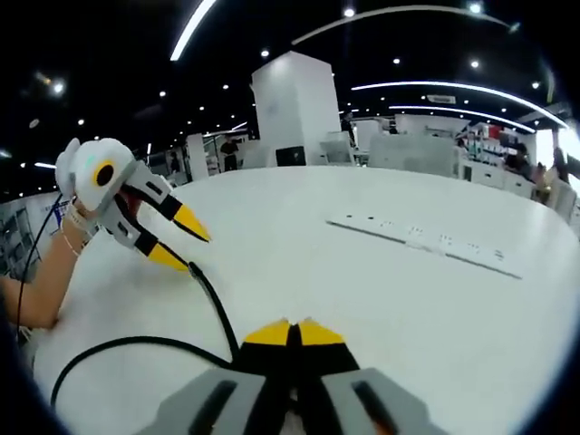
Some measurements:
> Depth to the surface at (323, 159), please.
Depth: 288.4 centimeters.
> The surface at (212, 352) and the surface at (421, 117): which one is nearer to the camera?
The surface at (212, 352) is closer.
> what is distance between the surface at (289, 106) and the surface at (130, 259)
About 290.9 centimeters apart.
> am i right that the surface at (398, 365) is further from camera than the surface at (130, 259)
nope
